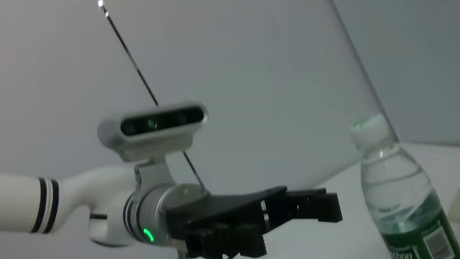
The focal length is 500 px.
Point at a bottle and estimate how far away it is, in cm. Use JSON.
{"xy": [406, 225], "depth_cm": 42.2}
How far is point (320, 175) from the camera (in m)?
0.915
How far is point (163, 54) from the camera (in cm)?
81.8
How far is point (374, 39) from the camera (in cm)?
82.3
